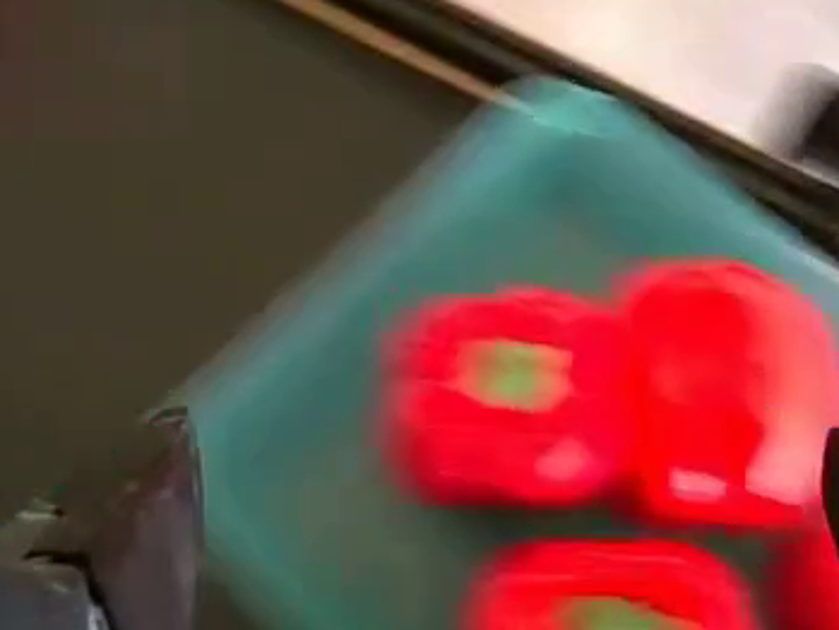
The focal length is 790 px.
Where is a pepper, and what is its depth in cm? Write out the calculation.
Position in the image: (508, 414)
Endpoints: (508, 292), (508, 501)
Size in the image = 501 - 292 = 209 px
Physical size ≈ 6.1 cm
Depth = focal length · physical size / size in the image = 790 · 6.1 / 209 = 23.1 cm
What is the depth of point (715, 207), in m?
0.264
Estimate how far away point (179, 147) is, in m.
0.333
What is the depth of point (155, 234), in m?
0.317
